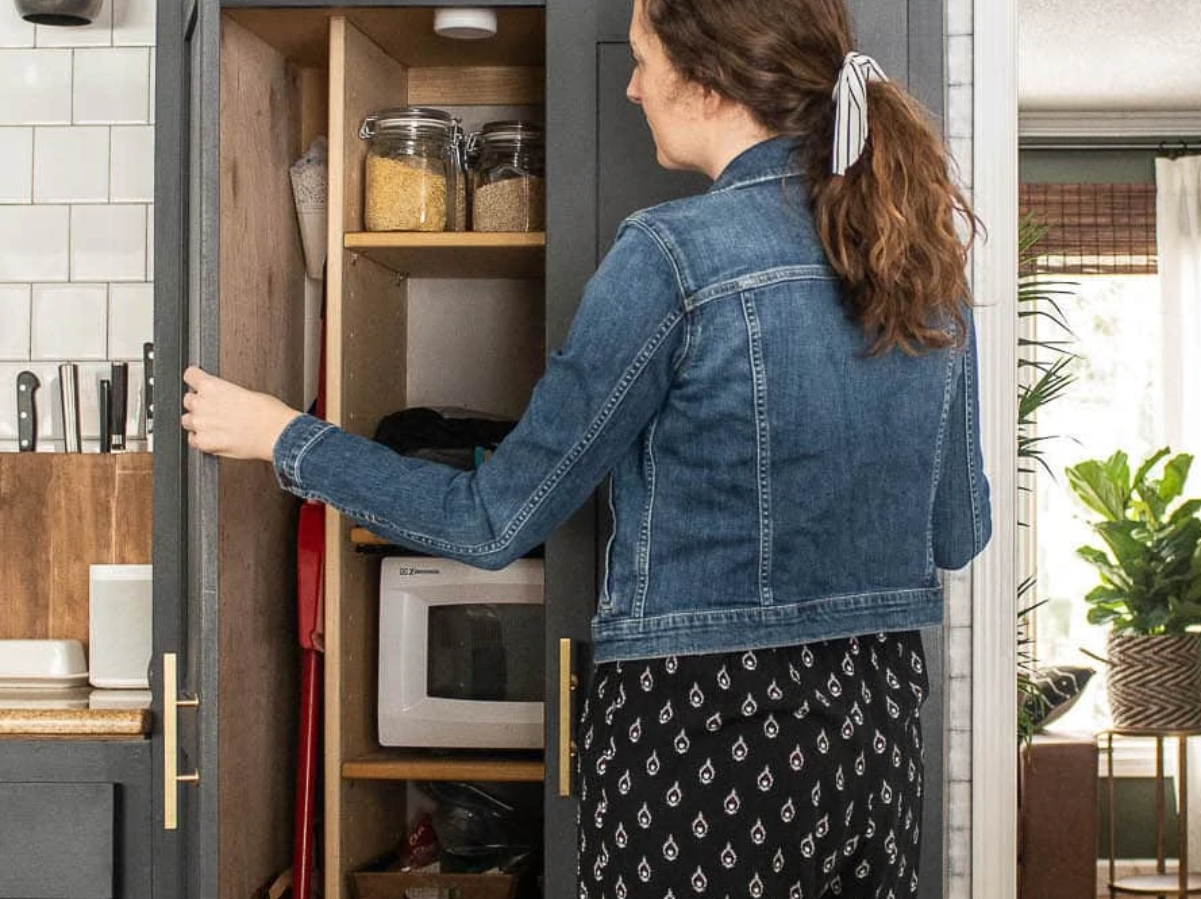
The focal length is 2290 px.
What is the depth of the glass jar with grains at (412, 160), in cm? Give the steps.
Edges: (413, 105), (412, 230)
Physical size ≈ 15.6 cm
Apparent size = √((413 − 412)² + (230 − 105)²) = 125 px
Distance = focal length × physical size ÷ apparent size = 2290 × 15.6 ÷ 125 = 285.8 cm
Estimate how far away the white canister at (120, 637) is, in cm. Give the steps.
Edges: (120, 564), (120, 692)
Physical size ≈ 16.0 cm
Apparent size = 692 − 564 = 128 px
Distance = focal length × physical size ÷ apparent size = 2290 × 16.0 ÷ 128 = 286.2 cm
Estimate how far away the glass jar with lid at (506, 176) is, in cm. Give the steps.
Edges: (507, 120), (507, 232)
Physical size ≈ 14.1 cm
Apparent size = 232 − 120 = 112 px
Distance = focal length × physical size ÷ apparent size = 2290 × 14.1 ÷ 112 = 288.3 cm
